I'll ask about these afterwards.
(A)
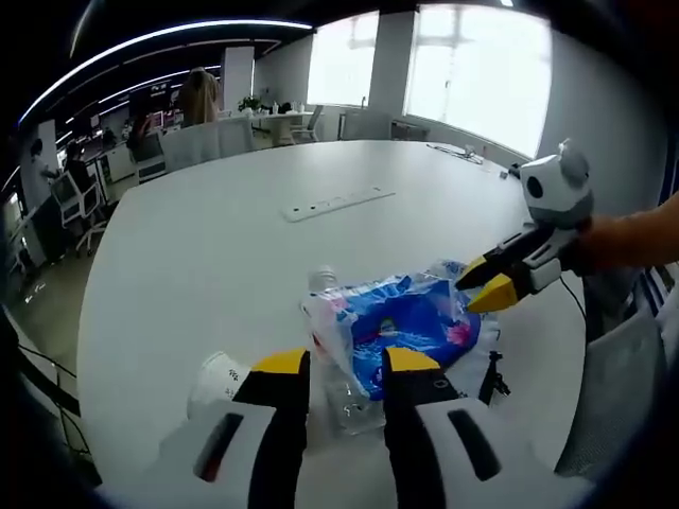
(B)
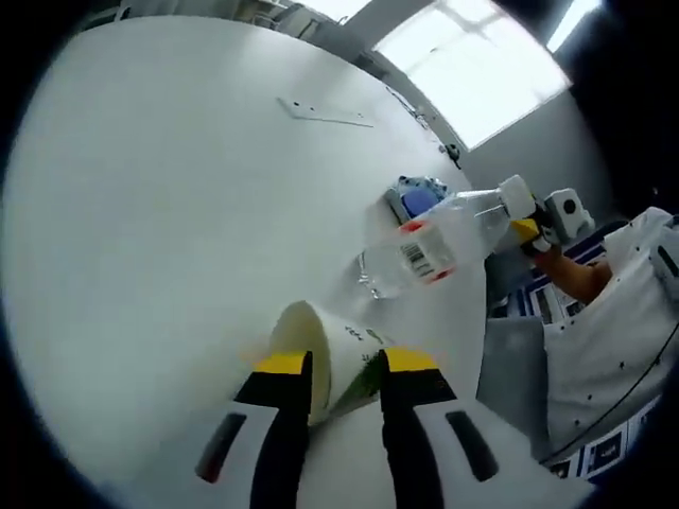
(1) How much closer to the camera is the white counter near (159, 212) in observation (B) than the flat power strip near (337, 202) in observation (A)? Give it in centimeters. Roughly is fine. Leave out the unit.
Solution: 36
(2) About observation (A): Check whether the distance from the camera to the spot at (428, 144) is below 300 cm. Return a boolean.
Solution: true
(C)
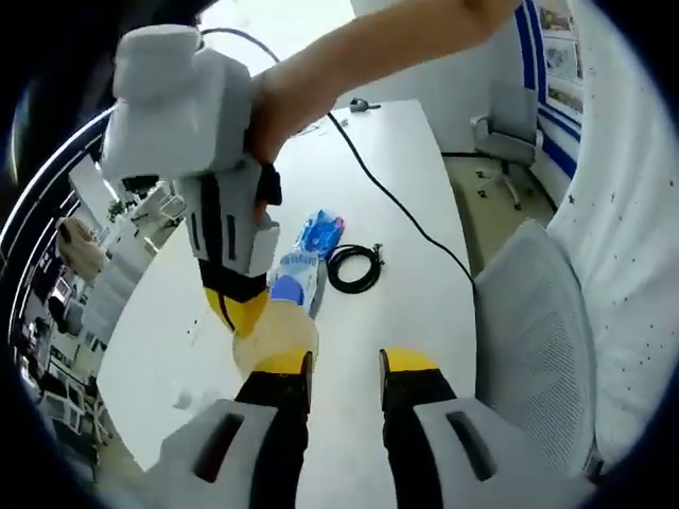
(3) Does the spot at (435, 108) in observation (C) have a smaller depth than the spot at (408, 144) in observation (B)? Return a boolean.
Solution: false
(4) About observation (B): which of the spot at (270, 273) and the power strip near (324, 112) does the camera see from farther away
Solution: power strip near (324, 112)
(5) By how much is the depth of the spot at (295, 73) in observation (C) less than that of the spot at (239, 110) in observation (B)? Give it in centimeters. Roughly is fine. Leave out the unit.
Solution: 12
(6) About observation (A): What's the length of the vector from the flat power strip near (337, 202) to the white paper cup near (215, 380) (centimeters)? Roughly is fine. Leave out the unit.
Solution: 42
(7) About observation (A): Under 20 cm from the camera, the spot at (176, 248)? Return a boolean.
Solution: false
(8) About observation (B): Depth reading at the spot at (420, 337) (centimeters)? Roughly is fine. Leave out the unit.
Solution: 26
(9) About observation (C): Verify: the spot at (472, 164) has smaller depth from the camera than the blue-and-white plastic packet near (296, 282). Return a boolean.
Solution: false
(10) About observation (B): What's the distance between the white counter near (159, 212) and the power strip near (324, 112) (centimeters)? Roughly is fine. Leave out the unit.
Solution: 34
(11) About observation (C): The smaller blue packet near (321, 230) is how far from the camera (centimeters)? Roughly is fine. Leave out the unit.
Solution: 53
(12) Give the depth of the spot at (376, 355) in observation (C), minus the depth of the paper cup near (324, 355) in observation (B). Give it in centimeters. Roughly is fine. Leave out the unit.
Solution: 22
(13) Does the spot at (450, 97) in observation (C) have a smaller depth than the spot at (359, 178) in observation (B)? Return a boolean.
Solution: false
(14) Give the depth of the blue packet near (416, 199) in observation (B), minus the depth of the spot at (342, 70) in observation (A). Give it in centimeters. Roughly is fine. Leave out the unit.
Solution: -248
